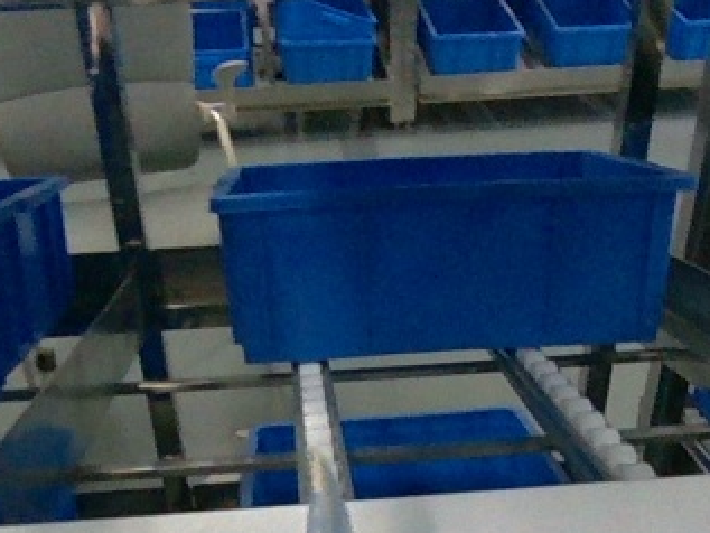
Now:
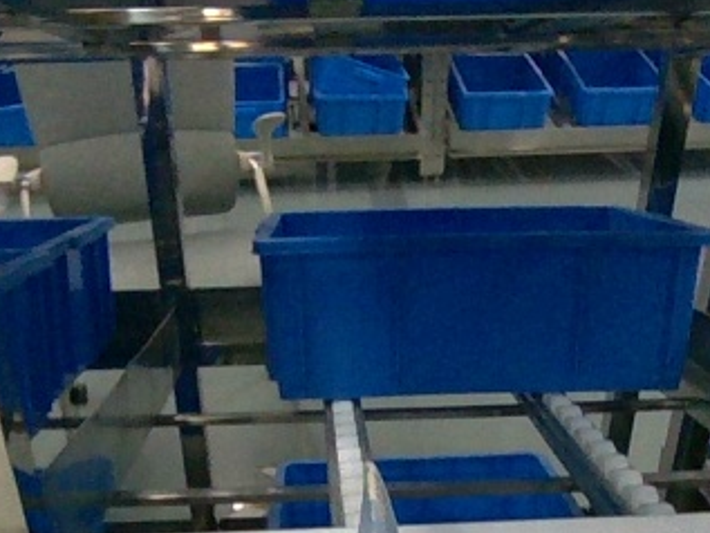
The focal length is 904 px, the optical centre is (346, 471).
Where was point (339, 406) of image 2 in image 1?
[306, 369]
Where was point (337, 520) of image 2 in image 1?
[304, 491]
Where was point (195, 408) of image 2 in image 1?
[162, 374]
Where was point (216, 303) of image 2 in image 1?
[179, 264]
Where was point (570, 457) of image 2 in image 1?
[546, 416]
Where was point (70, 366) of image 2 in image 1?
[26, 335]
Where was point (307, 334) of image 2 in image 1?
[271, 295]
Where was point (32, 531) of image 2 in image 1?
out of view
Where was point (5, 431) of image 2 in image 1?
out of view
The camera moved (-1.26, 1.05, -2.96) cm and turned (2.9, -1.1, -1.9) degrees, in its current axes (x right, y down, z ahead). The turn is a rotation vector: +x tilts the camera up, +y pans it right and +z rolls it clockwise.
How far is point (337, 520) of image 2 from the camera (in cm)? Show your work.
Same point in image 1: (304, 491)
Lens distortion: small
Without the rotation = (304, 491) rotated by (-2.9, 1.1, 1.9) degrees = (320, 536)
Disparity in x = 320 - 337 = -17 px
Pixels from centre = 320 - 346 = -26 px
Depth = (focal length * move right - pixels from centre * move ahead) / disparity = (904 * (-1.26) - (-26) * (-2.96)) / (-17) = (-1139.04 - 76.96) / (-17) = -1216 / (-17) = 71.5 cm
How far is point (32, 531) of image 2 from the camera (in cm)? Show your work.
Same point in image 1: out of view, so can't triangulate
Estimated depth: about 54.9 cm
